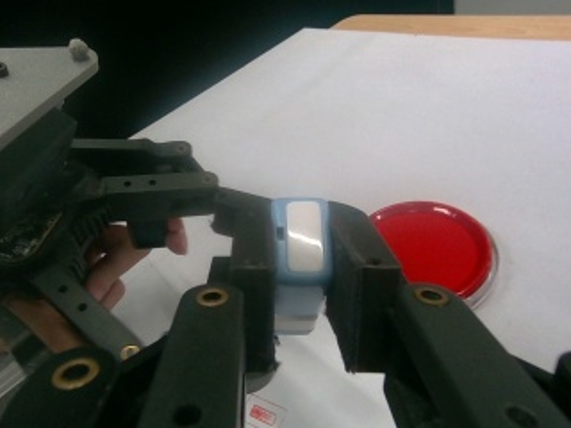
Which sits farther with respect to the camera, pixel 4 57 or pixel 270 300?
pixel 4 57

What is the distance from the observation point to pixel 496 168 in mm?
267

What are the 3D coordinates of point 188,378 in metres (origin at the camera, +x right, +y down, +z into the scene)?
(-0.013, 0.022, 0.051)

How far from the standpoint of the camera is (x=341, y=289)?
8.4 centimetres

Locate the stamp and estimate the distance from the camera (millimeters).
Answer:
[302,234], 93 millimeters

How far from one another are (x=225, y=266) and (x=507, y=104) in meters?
0.313

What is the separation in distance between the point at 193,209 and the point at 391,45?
384mm

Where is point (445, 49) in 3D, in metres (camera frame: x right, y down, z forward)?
(0.166, -0.172, 0.412)

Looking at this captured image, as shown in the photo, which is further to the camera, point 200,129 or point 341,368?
point 200,129

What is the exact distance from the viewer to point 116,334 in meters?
0.123

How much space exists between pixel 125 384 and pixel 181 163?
127 mm

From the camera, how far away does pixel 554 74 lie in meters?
0.324

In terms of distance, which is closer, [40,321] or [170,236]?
[40,321]

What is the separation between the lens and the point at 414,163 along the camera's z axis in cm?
29.6

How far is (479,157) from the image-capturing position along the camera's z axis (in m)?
0.280

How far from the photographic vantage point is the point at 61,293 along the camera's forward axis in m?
0.127

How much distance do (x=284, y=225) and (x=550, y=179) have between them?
22.5cm

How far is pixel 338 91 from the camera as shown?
41.3 centimetres
